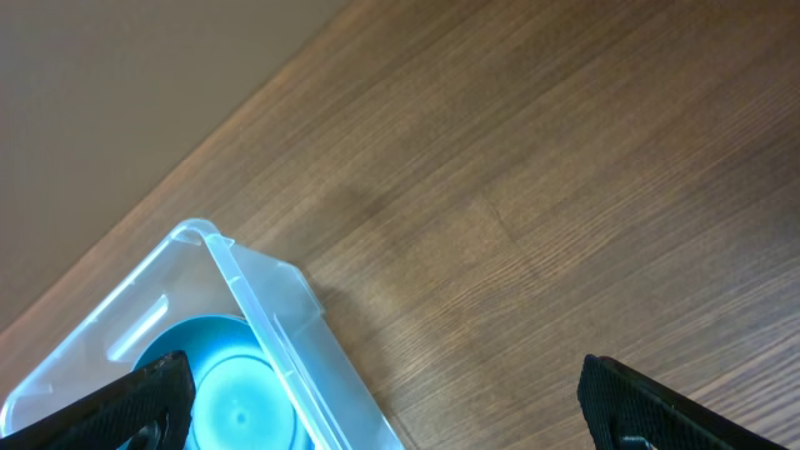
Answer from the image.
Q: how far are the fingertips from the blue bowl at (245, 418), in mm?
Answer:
350
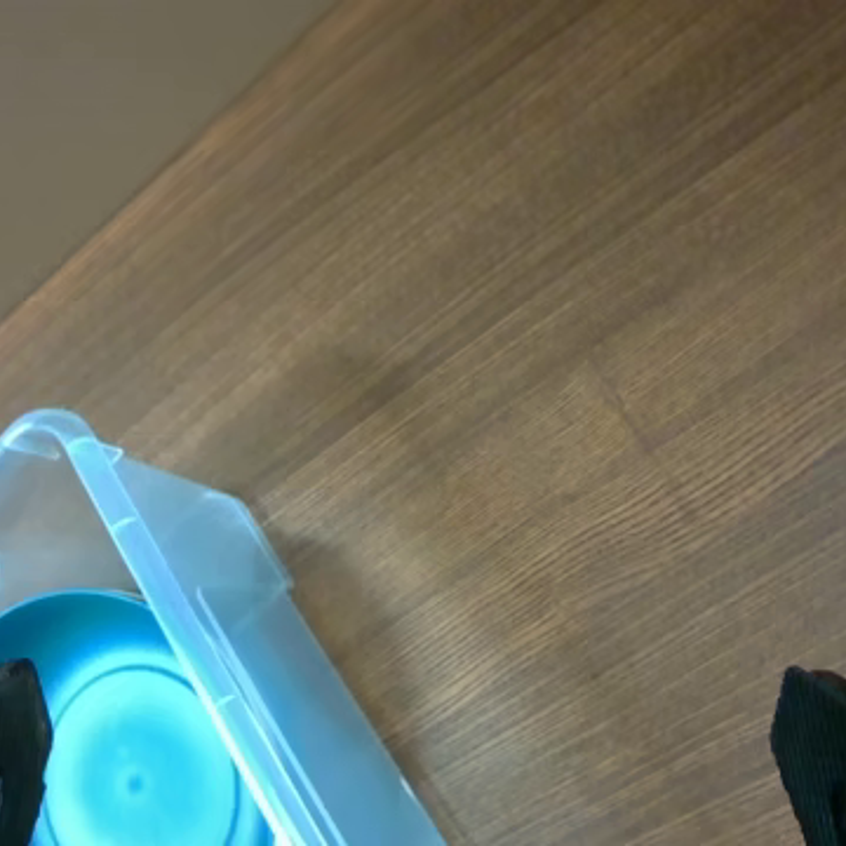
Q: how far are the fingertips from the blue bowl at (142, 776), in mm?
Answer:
349
